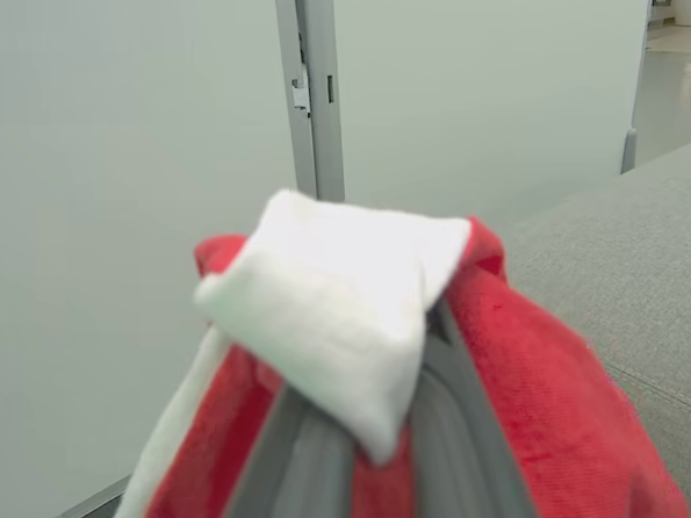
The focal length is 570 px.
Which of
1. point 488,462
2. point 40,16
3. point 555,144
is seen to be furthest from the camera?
point 555,144

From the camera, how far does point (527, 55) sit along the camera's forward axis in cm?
99.2

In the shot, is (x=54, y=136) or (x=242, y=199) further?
(x=242, y=199)

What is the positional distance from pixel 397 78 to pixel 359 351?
79.0 cm

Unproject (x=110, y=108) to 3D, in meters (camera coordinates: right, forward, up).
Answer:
(-0.232, 0.564, 0.150)

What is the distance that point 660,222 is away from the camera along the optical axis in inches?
22.78

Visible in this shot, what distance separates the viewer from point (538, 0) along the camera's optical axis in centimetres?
96.6

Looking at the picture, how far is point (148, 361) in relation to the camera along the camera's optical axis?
679mm

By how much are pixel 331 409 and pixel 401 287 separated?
19 millimetres

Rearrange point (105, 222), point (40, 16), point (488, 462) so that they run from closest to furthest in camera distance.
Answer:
point (488, 462)
point (40, 16)
point (105, 222)

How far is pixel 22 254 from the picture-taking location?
1.812ft

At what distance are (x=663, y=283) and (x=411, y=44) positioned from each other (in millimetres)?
494

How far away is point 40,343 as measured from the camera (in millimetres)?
589

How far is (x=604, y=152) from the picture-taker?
130.5 cm

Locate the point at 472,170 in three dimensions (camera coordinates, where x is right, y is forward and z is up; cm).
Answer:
(22.3, 98.7, 15.6)

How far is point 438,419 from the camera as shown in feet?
0.23

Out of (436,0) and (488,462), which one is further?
(436,0)

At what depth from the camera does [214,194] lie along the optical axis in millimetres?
671

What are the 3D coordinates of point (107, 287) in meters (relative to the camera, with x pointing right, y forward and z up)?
(-0.254, 0.619, -0.030)

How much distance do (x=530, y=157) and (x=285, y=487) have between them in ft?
3.68

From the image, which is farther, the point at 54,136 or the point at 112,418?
the point at 112,418

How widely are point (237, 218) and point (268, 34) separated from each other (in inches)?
8.76

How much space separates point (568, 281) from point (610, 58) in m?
0.90
